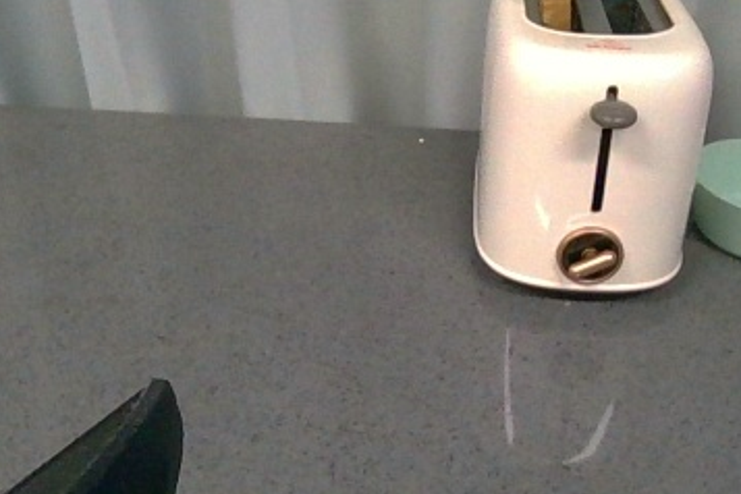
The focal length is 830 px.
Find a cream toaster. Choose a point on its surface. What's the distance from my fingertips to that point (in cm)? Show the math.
Where the fingertips would meet: at (501, 416), depth ≈ 10.2 cm
Cream toaster: at (592, 111), depth ≈ 43.5 cm
Ahead = object depth − fingertip depth = 43.5 − 10.2 = 33.3 cm
Right of the fingertips ≈ 7.7 cm
Down from the fingertips ≈ -9.0 cm
Total distance = √(ahead² + right² + down²) = √(33.3² + 7.7² + (-9.0)²) = 35.3 cm
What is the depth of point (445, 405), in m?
0.446
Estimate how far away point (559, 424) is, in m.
0.436
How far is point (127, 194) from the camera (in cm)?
64.8
